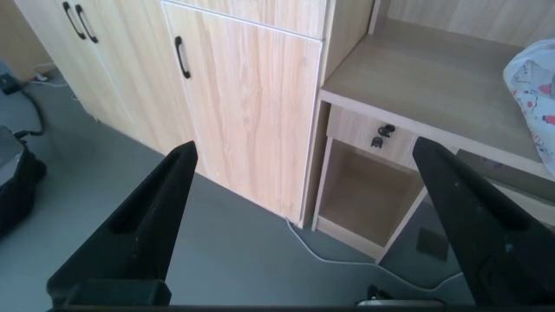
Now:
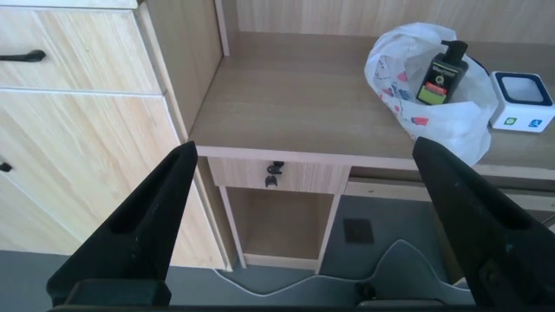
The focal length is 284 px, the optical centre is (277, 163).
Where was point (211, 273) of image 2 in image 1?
[283, 223]
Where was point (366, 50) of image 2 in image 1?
[512, 55]
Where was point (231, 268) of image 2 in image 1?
[302, 225]
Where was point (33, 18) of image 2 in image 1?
out of view
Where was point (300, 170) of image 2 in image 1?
[407, 139]
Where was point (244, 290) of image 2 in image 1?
[306, 248]
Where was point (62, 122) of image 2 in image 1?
[240, 48]
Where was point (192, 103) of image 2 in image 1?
[335, 59]
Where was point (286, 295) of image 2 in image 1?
[342, 269]
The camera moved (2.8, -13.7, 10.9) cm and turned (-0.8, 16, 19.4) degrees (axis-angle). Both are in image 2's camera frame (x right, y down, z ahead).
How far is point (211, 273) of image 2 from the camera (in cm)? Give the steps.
In image 1: (283, 223)
Lens distortion: small
Corrected for the turn = (283, 223) rotated by (0.8, -16, -19.4) degrees = (223, 228)
Disparity in y = 228 − 273 = -45 px
Pixels from centre = 228 − 163 = 65 px
Depth = (focal length × move down − pixels from centre × move ahead) / disparity = (284 × (-13.7) − 65 × 10.9) / (-45) = (-3890.8 − 708.5) / (-45) = -4599.3 / (-45) = 102.2 cm
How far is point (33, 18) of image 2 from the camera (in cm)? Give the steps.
In image 1: out of view, so can't triangulate
Estimated depth ≈ 37.0 cm
